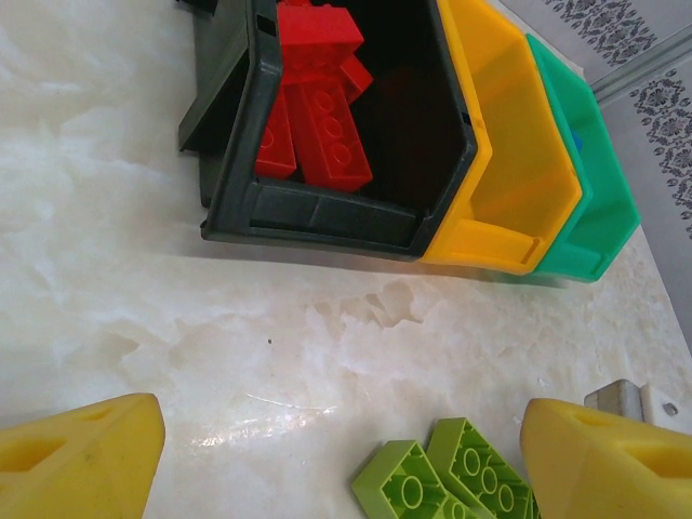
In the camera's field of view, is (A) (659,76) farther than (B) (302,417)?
Yes

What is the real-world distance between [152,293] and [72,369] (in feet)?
0.126

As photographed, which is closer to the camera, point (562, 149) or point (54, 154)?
point (54, 154)

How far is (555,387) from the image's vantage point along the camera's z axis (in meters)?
0.337

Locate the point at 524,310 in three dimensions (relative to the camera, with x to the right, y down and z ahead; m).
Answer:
(0.152, 0.039, 0.346)

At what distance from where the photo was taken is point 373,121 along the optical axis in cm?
25.3

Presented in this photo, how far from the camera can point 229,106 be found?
6.42 inches

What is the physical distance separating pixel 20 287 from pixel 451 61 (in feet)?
0.713

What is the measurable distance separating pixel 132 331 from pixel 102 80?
0.364 feet

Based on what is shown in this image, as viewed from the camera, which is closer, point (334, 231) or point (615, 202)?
point (334, 231)

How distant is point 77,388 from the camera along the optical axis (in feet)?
0.467

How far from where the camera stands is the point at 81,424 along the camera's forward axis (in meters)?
0.076

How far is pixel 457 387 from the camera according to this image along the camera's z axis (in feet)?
0.865

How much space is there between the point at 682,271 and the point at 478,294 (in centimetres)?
57.7

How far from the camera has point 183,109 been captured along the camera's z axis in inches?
8.06

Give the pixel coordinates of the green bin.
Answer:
(595,207)

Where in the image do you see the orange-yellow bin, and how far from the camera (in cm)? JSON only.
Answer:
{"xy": [508, 162], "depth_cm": 31.7}

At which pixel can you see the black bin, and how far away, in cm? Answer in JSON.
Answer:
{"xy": [233, 207], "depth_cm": 15.7}

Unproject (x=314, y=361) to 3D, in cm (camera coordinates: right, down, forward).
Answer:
(-1.2, 4.7, 20.5)

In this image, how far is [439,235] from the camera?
0.227 metres
